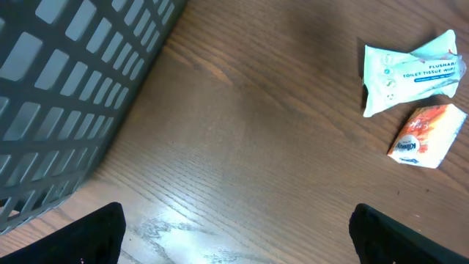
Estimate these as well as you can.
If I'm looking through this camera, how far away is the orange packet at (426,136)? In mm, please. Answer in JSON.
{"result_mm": 267}
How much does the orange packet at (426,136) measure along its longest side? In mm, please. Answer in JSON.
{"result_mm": 77}
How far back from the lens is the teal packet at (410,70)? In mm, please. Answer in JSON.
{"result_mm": 275}
